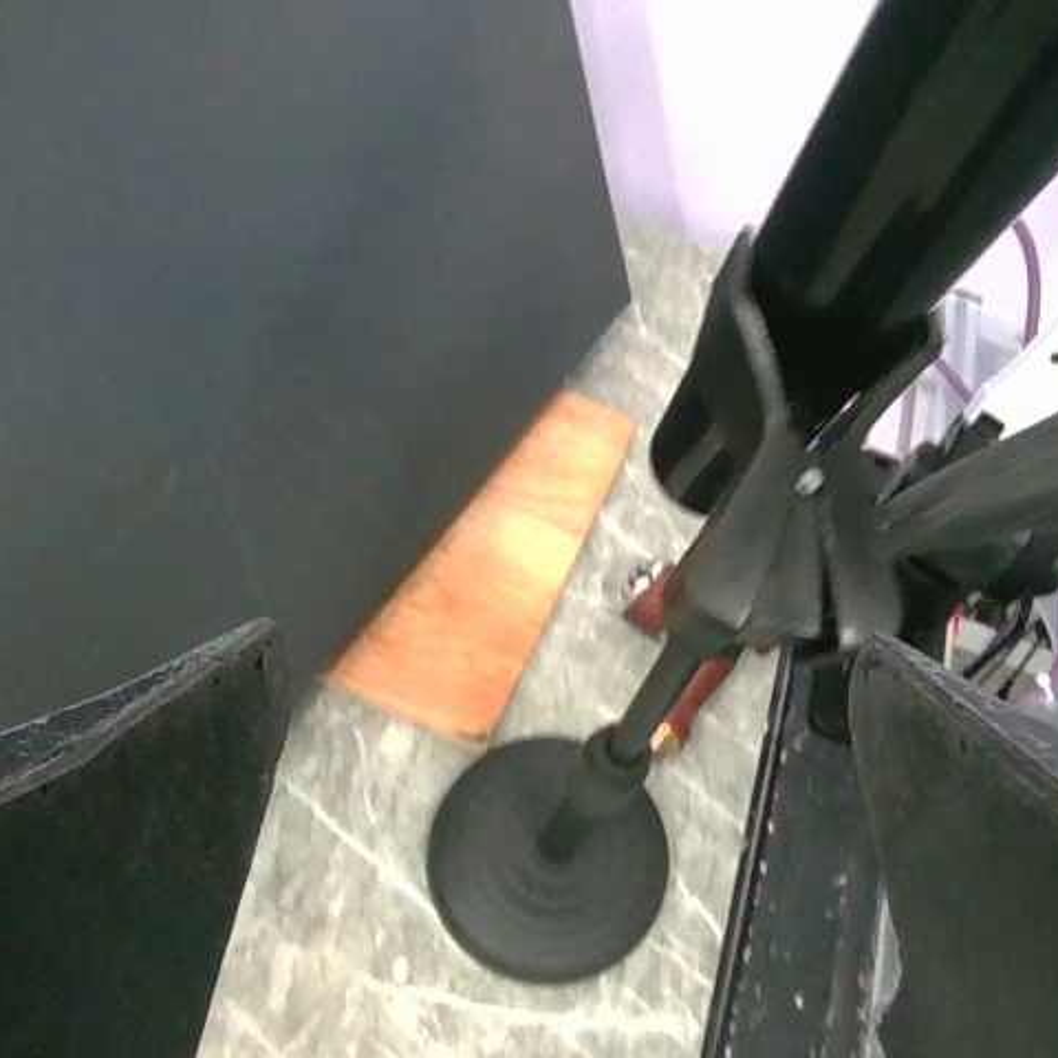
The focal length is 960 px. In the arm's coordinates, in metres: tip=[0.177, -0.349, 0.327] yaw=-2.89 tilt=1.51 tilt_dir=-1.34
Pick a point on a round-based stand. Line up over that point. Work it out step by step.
Round-based stand: pixel (549, 920)
Spot straight below the gripper: (441, 997)
Offset right in the image ~ 0.043 m
Offset up in the image ~ 0.031 m
Image right, in the arm's axes = (cos(yaw), sin(yaw)) = (cos(-2.89), sin(-2.89)) = (-0.969, -0.249)
Image up, in the arm's axes = (-sin(yaw), cos(yaw)) = (0.249, -0.969)
Move = offset right * image right + offset up * image up = 0.043 * (-0.969, -0.249) + 0.031 * (0.249, -0.969) = (-0.034, -0.041) m
Target = tip + move = (0.177, -0.349) + (-0.034, -0.041) = (0.143, -0.390) m
Length of the move = sqrt((-0.034)**2 + (-0.041)**2) = 0.053 m
Already lined up (within 0.02 m)? 0.053 >= 0.02, so no
